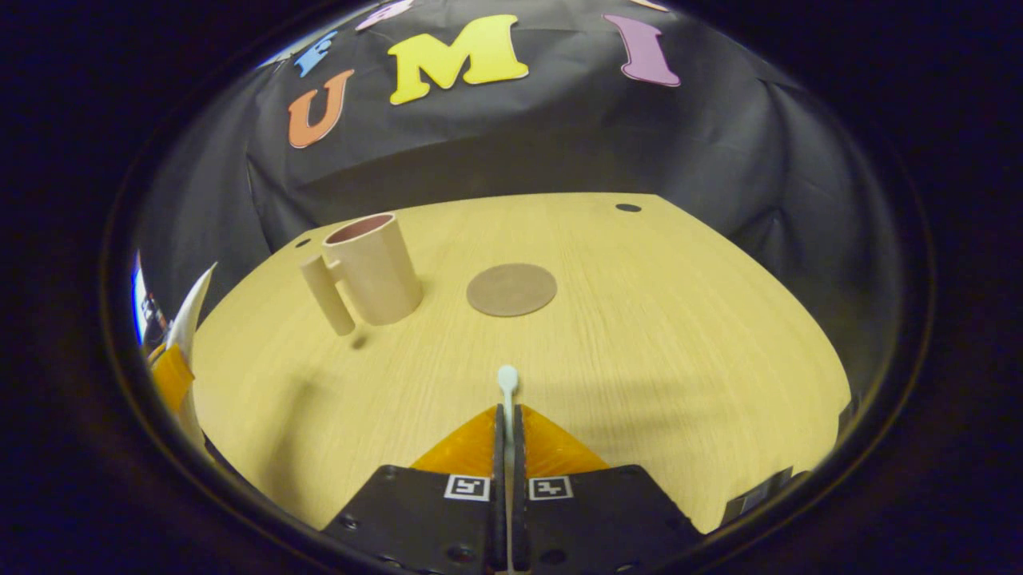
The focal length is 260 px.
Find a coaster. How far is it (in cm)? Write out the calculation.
Location: (513, 288)
Edge pixels: (467, 290), (556, 290)
Size in pixels = 556 - 467 = 89 px
Actual size ≈ 9.3 cm
Distance = focal length × actual size / size in pixels = 260 × 9.3 / 89 = 27.2 cm
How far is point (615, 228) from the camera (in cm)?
38.9
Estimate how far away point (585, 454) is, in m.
0.09
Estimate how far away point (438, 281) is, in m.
0.29
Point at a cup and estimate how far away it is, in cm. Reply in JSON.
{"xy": [364, 262], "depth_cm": 19.2}
